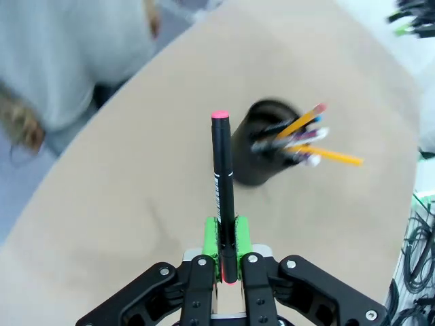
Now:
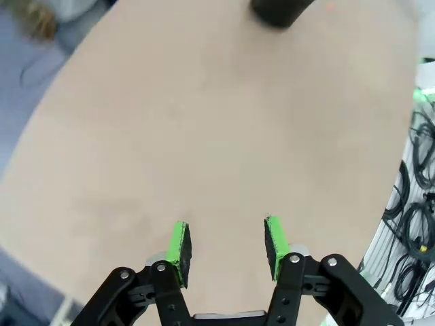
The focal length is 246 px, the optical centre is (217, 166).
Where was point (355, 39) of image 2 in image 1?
[344, 175]
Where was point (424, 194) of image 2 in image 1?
[415, 301]
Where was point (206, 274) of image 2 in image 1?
out of view
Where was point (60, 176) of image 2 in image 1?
out of view
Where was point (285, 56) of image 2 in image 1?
[256, 222]
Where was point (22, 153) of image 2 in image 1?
out of view
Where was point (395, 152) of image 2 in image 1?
[380, 293]
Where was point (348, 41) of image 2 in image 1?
[335, 180]
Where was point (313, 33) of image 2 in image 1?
[294, 182]
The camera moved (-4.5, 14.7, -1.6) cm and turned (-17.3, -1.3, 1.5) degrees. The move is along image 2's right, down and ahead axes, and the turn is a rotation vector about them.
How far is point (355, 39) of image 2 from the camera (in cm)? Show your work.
In image 1: (344, 175)
Lens distortion: too large to triangulate
Estimated depth ≈ 39.3 cm
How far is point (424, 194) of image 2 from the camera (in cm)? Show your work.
In image 1: (415, 301)
Lens distortion: too large to triangulate
Estimated depth ≈ 61.1 cm
